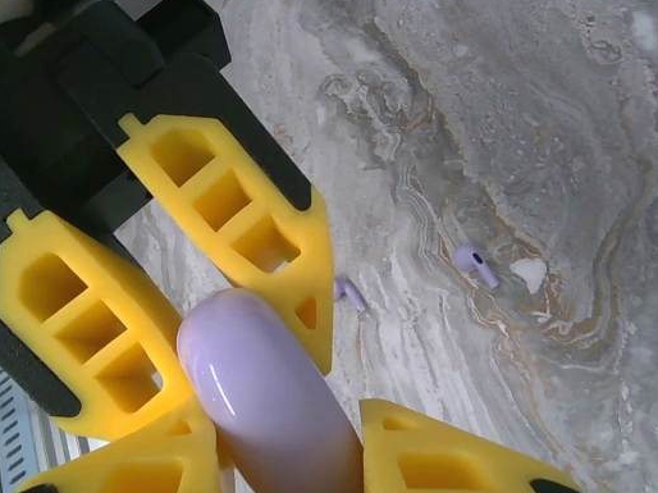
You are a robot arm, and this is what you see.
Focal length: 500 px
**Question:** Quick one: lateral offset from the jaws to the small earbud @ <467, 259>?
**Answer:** 10.9 cm right.

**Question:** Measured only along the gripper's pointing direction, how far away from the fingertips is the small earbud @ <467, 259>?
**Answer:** 19.9 cm.

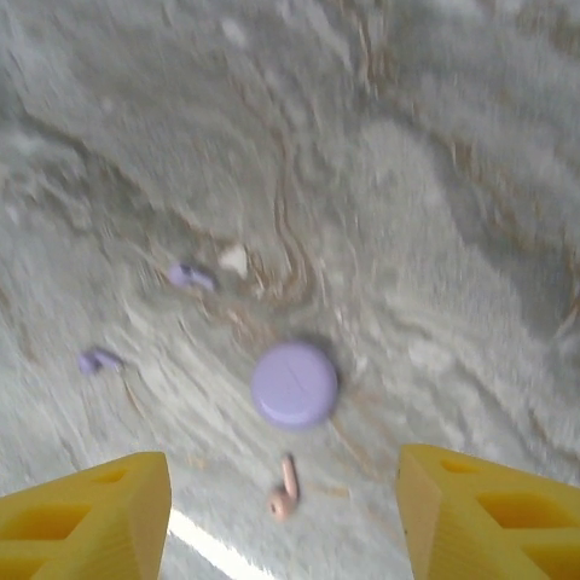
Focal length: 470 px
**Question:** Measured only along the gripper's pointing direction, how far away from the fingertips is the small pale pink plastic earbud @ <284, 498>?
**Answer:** 11.5 cm.

